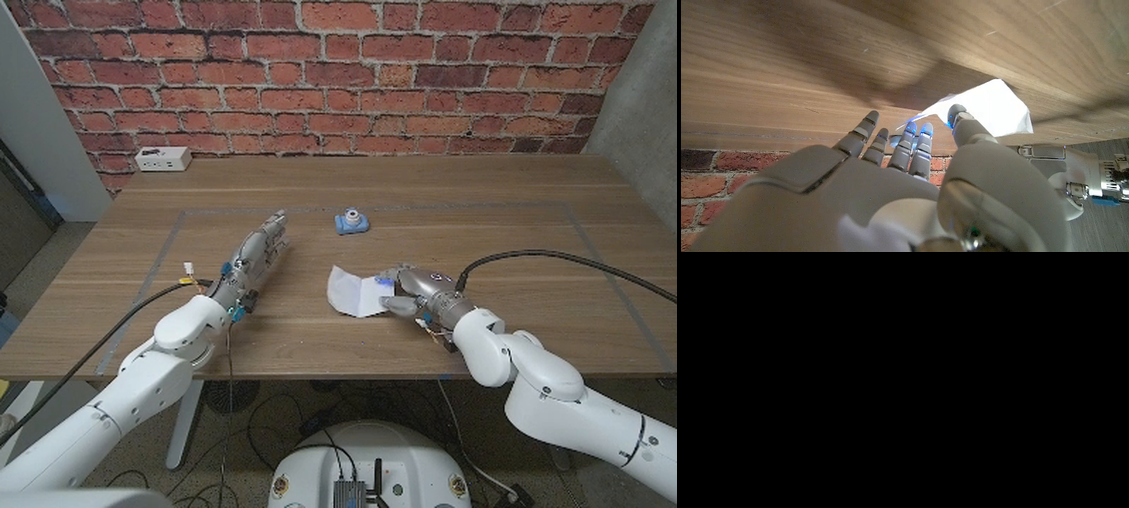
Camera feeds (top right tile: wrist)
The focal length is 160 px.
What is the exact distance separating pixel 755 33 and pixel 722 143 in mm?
488

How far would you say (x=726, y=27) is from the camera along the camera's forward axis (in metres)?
0.094

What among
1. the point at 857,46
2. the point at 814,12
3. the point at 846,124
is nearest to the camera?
the point at 814,12

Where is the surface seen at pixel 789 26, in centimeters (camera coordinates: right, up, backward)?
(-7.2, 5.9, -9.5)

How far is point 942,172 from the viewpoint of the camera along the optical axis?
0.844 metres

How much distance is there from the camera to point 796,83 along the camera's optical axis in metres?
0.154

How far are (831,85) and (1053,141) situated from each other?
74.4 centimetres

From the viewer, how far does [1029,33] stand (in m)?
0.106

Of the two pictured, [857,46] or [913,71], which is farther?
[913,71]

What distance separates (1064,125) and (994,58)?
36.9 cm

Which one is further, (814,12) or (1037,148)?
(1037,148)

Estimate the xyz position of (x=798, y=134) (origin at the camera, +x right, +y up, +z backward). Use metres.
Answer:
(-0.241, -0.007, -0.344)

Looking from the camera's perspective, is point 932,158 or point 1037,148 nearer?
point 1037,148

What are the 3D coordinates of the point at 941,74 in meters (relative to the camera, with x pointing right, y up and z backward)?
(0.032, 0.050, -0.149)

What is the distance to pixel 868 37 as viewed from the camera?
0.105m

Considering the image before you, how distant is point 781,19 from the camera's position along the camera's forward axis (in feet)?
0.297

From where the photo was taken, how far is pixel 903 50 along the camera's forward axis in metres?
0.117

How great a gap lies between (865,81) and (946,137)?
31.9 centimetres

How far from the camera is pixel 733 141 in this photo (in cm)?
38.0

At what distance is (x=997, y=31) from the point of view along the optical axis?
4.10 inches

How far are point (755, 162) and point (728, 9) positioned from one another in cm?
61.8

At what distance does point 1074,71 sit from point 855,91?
0.223m

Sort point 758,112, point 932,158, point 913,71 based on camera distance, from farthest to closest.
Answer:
point 932,158 → point 758,112 → point 913,71
